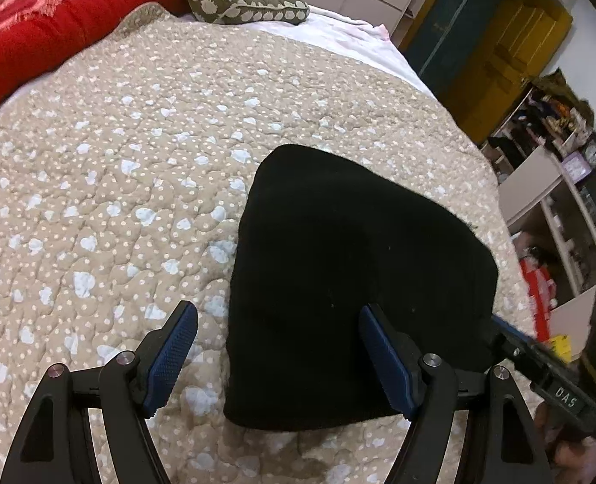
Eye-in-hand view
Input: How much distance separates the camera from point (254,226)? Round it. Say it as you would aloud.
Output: Thirteen centimetres
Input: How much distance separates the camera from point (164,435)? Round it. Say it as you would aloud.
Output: Ten centimetres
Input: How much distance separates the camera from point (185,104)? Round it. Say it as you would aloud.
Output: Twenty-three centimetres
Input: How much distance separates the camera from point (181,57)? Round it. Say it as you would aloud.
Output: Twenty-nine centimetres
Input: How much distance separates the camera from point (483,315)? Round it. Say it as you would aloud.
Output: Fifteen centimetres
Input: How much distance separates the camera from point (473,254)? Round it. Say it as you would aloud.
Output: Sixteen centimetres
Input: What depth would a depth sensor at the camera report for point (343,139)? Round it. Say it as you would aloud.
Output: Twenty-eight centimetres
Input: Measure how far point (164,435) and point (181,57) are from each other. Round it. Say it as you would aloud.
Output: Forty-three centimetres
